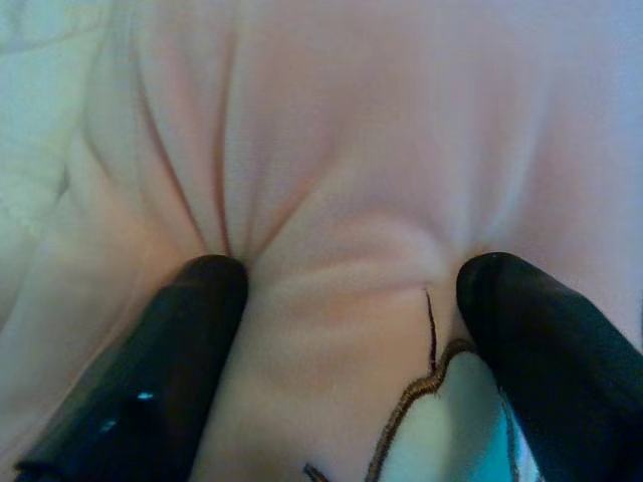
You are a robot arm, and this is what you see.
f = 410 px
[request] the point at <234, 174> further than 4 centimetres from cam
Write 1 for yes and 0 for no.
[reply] 1
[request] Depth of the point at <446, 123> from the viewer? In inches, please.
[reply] ~3.4 inches
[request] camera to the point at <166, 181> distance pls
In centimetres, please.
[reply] ~9.3 centimetres
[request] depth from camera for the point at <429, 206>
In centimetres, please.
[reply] ~8.7 centimetres
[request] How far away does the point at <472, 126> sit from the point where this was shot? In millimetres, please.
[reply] ~87 millimetres
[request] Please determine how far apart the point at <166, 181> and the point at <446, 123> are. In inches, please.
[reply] ~2.5 inches
